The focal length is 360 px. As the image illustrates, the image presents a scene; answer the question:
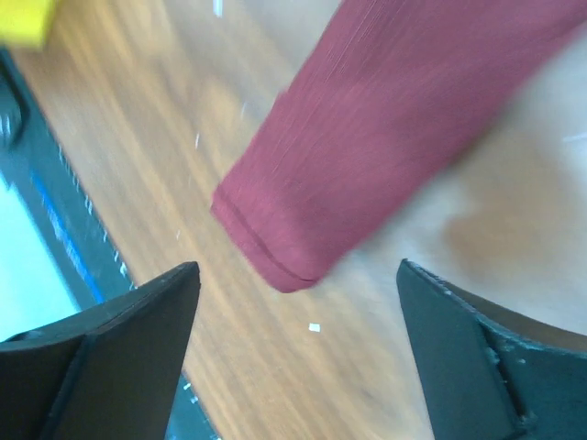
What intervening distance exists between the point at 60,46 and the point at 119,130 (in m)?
0.104

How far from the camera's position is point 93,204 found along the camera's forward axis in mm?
348

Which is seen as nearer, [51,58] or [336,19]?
[336,19]

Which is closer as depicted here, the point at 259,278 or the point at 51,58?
the point at 259,278

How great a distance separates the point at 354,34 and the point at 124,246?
276 millimetres

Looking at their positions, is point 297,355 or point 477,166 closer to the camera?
point 477,166

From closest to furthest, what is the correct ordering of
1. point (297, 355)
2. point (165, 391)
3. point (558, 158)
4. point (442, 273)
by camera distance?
point (165, 391)
point (558, 158)
point (442, 273)
point (297, 355)

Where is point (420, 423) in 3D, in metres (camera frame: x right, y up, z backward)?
(0.072, -0.119, -0.215)

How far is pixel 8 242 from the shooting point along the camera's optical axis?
18.13 inches

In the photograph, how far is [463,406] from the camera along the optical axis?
9.0 cm

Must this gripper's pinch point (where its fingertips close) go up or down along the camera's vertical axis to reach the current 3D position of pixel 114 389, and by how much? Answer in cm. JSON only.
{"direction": "down", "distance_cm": 2.0}

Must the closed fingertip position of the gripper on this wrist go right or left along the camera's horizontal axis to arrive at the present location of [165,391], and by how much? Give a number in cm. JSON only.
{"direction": "left", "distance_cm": 4.1}

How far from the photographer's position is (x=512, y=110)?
6.19 inches

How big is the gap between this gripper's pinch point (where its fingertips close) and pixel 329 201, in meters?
0.051

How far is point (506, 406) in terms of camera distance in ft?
0.233

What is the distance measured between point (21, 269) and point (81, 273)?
0.147 m

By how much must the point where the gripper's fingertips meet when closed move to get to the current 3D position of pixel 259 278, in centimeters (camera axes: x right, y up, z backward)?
(-2.8, -1.9, -10.7)

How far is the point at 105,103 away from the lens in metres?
0.305

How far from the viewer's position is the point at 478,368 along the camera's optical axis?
0.270 feet

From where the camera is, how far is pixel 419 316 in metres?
0.123

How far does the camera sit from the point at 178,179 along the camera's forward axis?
10.91 inches

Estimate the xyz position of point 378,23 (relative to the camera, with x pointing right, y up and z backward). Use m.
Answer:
(0.035, 0.091, -0.161)

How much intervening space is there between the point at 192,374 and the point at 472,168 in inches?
11.31

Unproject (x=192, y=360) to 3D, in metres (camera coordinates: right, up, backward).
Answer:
(-0.097, -0.120, -0.320)

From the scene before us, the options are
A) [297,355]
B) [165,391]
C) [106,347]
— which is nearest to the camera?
[106,347]

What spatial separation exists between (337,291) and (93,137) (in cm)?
26.3

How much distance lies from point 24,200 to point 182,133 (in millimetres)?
276
